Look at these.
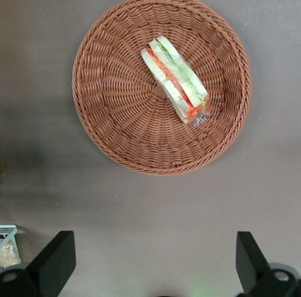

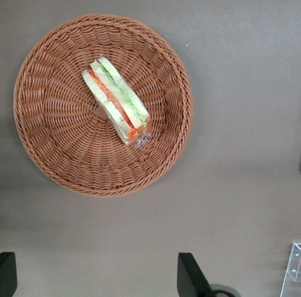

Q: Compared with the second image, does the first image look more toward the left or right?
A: left
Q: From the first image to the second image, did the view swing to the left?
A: no
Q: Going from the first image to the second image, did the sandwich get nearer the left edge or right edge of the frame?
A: left edge
